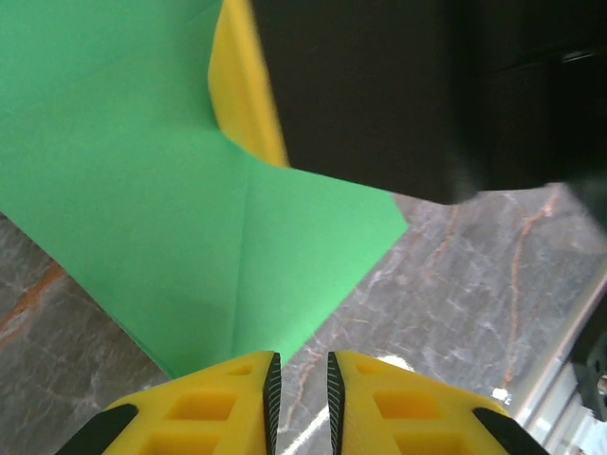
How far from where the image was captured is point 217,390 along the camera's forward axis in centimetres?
7.0

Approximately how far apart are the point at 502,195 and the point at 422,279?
6.8cm

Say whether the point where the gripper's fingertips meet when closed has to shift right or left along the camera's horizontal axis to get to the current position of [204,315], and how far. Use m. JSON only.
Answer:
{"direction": "left", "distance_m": 0.028}

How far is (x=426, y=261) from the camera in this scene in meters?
0.157

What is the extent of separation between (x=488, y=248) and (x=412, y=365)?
70 millimetres

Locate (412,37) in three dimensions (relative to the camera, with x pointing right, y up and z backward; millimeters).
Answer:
(17, 28, -55)

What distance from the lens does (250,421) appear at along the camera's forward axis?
0.060m

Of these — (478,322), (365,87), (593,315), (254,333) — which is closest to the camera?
(365,87)

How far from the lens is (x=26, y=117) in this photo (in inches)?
3.20

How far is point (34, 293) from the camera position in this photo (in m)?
0.085

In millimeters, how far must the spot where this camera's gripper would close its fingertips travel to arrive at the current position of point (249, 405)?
32

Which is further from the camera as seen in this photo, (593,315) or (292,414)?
(593,315)

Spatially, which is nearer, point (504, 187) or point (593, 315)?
point (504, 187)

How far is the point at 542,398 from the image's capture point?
0.228 m

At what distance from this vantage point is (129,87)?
92 millimetres

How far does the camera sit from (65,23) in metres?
0.084

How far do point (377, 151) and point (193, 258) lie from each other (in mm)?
62

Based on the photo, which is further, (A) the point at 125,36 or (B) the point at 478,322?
(B) the point at 478,322

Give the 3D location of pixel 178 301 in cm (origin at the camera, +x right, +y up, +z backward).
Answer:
(-3.3, -2.0, -10.3)

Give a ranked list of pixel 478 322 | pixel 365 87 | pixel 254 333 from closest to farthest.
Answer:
pixel 365 87, pixel 254 333, pixel 478 322

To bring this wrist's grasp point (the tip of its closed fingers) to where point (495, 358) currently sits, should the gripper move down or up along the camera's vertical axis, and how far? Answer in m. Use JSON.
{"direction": "down", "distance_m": 0.034}

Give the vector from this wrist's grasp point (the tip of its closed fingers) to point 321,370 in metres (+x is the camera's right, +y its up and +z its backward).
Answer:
(0.007, -0.015, -0.038)

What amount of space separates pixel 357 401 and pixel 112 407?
42 millimetres

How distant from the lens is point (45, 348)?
0.087 metres

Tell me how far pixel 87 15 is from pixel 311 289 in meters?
0.097

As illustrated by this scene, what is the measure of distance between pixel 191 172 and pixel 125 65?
3.0 cm

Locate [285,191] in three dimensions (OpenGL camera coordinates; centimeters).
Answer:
(-0.4, 1.2, -11.9)
